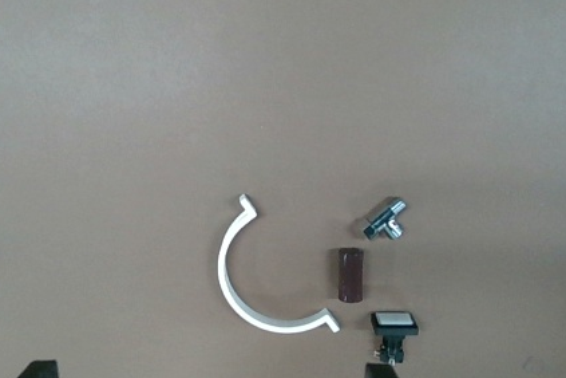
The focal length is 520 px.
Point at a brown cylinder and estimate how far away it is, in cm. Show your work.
Position in the image: (351, 258)
Edge pixels: (350, 248), (350, 302)
Apparent size = 302 − 248 = 54 px
Physical size ≈ 6.4 cm
Depth = focal length × physical size / apparent size = 520 × 6.4 / 54 = 61.6 cm
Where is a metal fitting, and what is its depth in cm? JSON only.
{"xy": [383, 223], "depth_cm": 60.4}
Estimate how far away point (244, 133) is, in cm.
61.3
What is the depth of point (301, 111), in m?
0.606
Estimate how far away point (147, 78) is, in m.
0.607
